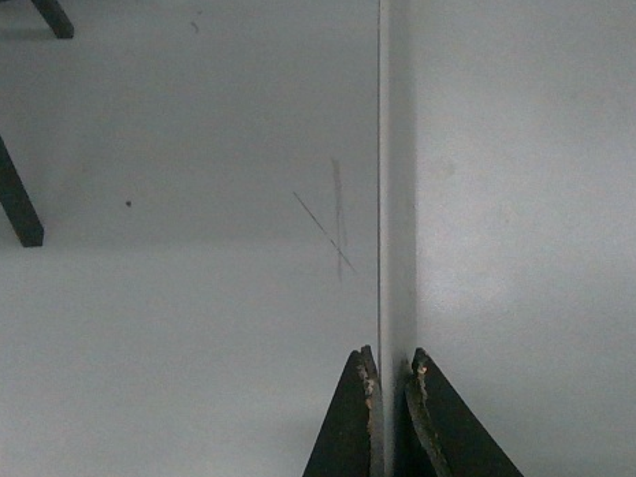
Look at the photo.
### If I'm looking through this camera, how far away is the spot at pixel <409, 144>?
Estimated at 127 millimeters.

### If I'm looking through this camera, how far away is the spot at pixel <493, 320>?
Estimated at 107 millimeters.

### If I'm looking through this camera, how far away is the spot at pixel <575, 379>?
Estimated at 103 millimeters.

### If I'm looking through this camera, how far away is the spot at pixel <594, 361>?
Estimated at 104 millimeters.

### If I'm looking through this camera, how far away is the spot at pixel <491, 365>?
Estimated at 105 millimeters.

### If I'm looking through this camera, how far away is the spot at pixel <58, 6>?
Estimated at 1200 millimeters.

